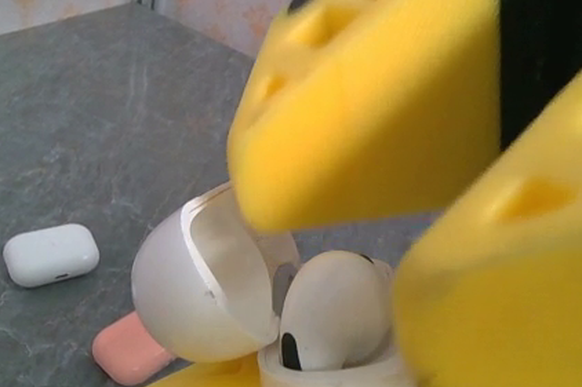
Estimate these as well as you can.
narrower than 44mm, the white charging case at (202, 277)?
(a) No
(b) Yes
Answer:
(b) Yes
